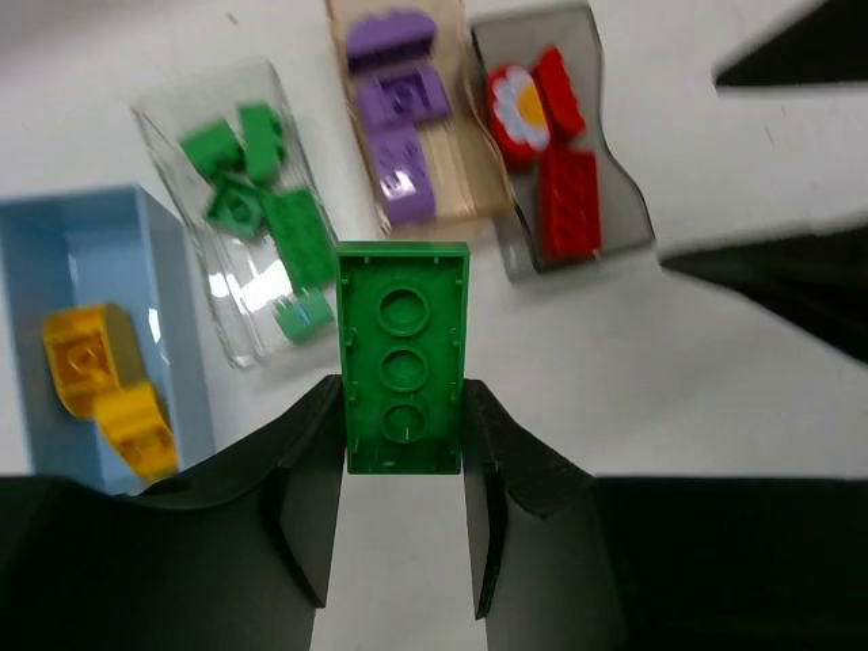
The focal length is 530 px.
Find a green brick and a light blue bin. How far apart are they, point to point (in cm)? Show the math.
Green brick: at (402, 290), depth ≈ 13.4 cm
Light blue bin: at (106, 244), depth ≈ 33.3 cm
Difference across the image ≈ 20.0 cm
Depth difference = 33.3 - 13.4 = 19.9 cm
Straight-line distance = sqrt(difference across the image^2 + depth difference^2) = sqrt(20.0^2 + 19.9^2) = 28.2 cm
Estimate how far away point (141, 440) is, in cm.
29.8
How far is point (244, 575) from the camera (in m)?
0.066
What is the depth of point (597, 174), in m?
0.341
